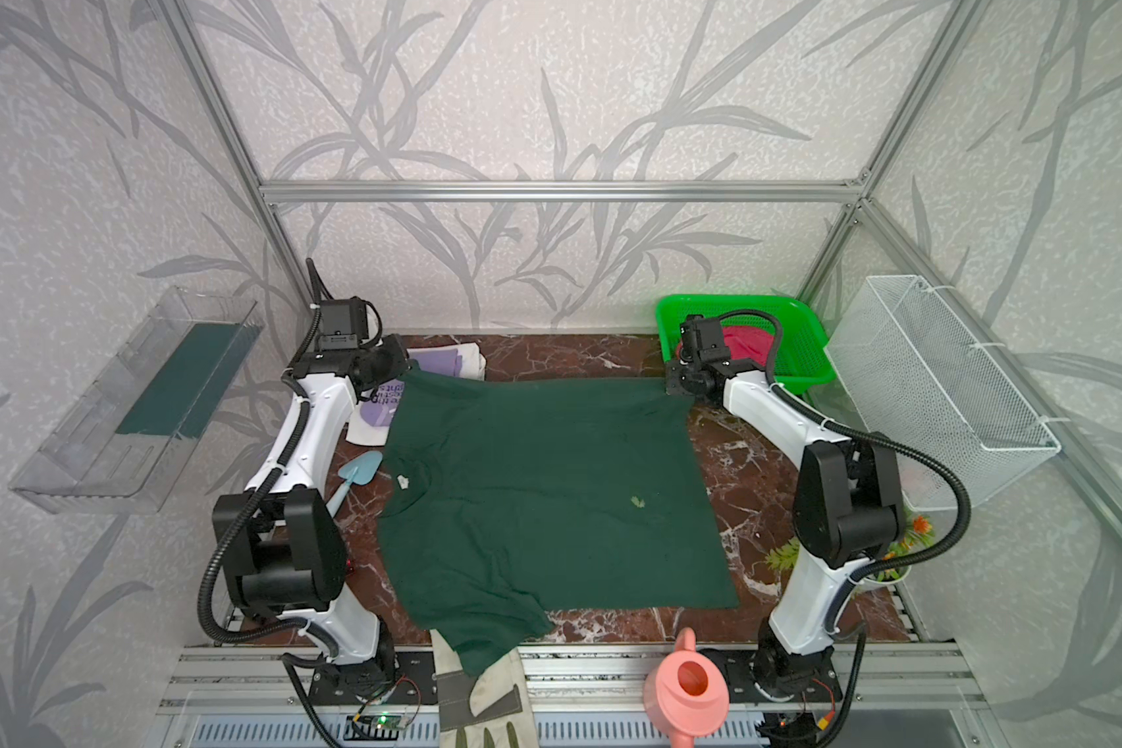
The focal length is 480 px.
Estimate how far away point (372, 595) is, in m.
0.842
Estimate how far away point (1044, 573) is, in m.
0.648
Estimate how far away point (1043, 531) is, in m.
0.653
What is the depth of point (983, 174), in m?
0.743
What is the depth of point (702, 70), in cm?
83.2
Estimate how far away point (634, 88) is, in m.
0.854
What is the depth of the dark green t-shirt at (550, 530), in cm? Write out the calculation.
Edge pixels: (390, 572), (711, 487)
Physical span ~ 63.0 cm
Apparent span = sqrt((711 - 390)**2 + (572 - 487)**2) = 332 px
Distance from the camera = focal length * physical span / apparent span = 480 * 63.0 / 332 = 91.1 cm
